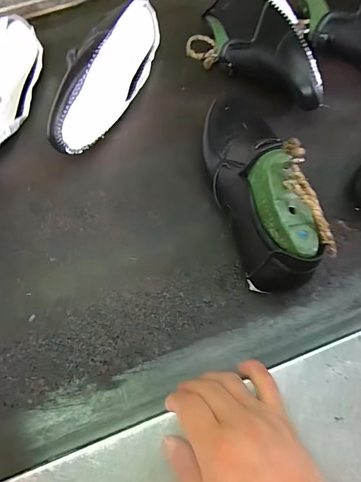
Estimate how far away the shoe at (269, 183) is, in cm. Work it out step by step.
Edge pixels: (231, 97), (294, 289)
True size parallel to the image plane ≈ 22.0 cm
Size in the image = √((294 − 231)² + (289 − 97)²) = 202 px
Focal length ≈ 350 px
Depth = focal length × true size / size in the image = 350 × 22.0 / 202 = 38.1 cm
